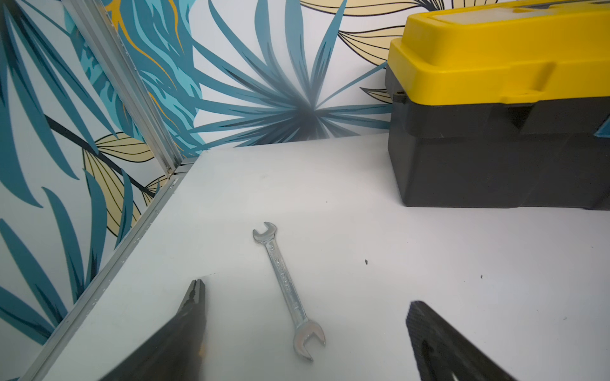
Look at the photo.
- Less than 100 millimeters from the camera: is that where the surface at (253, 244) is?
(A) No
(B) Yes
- (A) No
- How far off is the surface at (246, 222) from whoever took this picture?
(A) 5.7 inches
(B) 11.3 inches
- (B) 11.3 inches
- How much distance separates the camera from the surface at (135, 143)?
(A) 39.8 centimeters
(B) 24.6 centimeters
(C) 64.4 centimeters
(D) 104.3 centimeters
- (A) 39.8 centimeters
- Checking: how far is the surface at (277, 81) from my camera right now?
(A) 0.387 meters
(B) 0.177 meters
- (A) 0.387 meters
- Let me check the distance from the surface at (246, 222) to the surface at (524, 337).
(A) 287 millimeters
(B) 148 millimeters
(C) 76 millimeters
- (A) 287 millimeters
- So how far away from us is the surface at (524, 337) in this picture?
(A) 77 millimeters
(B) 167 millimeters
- (B) 167 millimeters
